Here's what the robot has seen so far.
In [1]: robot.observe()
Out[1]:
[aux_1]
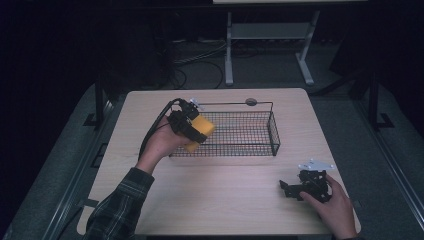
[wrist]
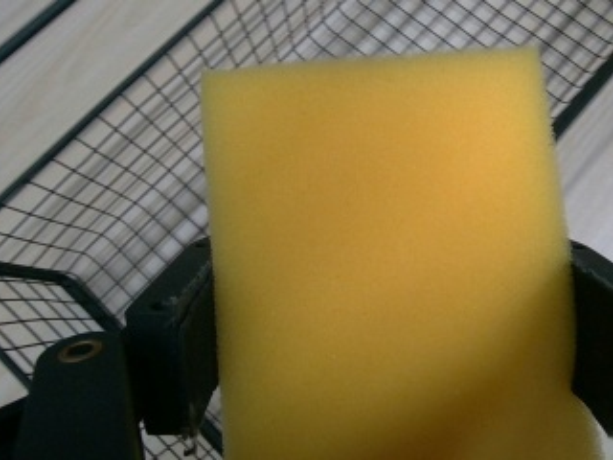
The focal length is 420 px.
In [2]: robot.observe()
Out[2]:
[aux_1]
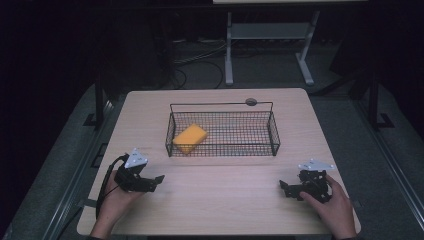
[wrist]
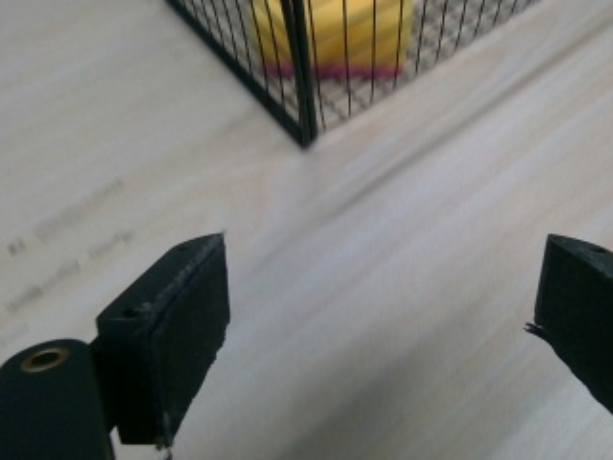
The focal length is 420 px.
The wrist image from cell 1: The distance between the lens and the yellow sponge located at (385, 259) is 77 millimeters.
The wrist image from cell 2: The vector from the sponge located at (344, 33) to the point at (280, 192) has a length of 73 millimeters.
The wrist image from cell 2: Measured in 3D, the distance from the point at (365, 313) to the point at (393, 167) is 65 millimeters.
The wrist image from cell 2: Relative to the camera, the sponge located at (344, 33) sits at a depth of 177 millimeters.
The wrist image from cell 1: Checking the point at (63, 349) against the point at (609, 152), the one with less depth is the point at (63, 349).
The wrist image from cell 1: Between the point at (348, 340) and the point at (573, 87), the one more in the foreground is the point at (348, 340).
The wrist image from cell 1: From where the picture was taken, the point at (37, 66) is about 278 millimeters away.
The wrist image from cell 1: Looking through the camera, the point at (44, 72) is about 276 millimeters away.
